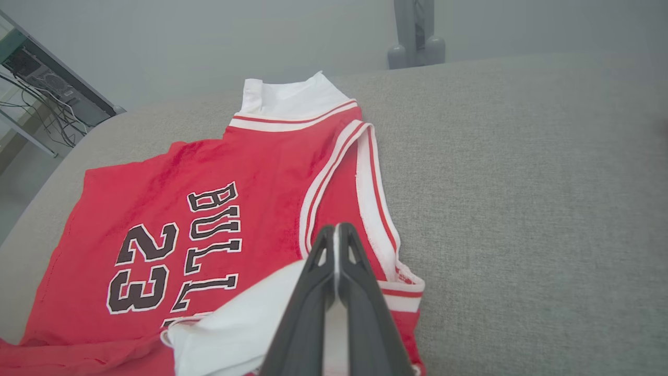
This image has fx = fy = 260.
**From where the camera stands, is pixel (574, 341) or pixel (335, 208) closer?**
Pixel (574, 341)

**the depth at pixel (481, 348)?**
0.142 metres

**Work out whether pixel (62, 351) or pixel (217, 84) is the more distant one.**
Pixel (217, 84)

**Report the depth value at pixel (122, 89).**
0.786 metres

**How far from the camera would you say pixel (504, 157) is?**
0.197 metres

